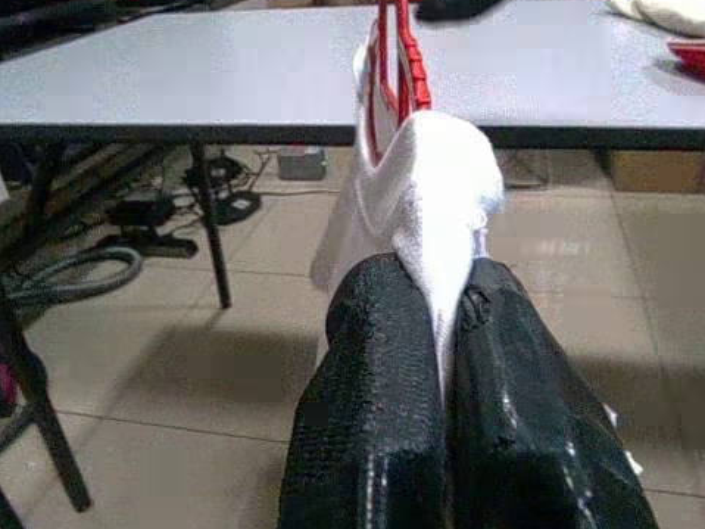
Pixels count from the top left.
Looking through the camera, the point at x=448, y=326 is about 0.074 m away.
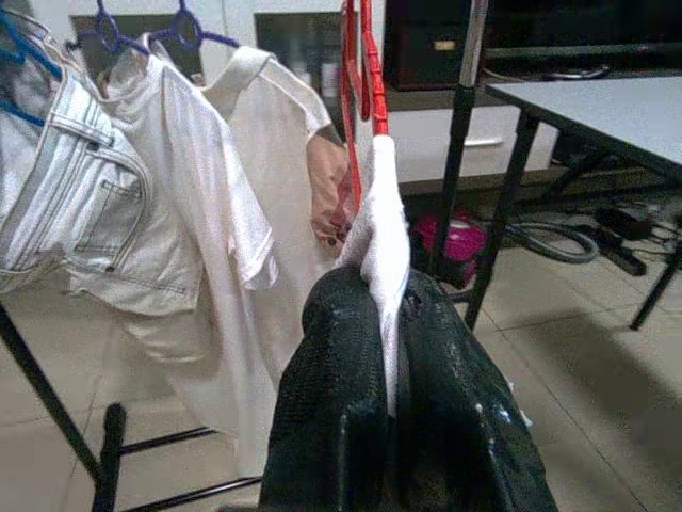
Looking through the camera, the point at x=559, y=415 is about 1.014 m away.
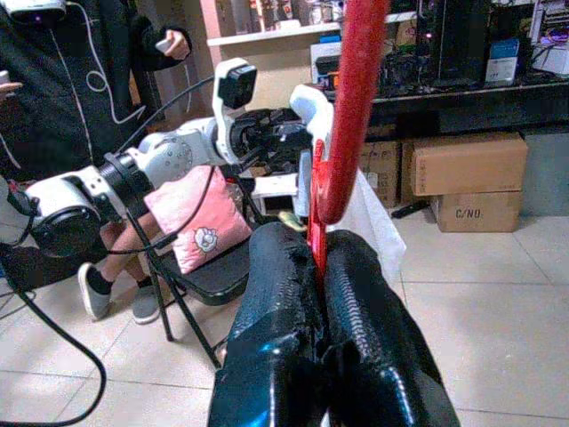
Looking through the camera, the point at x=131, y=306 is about 1.410 m away.
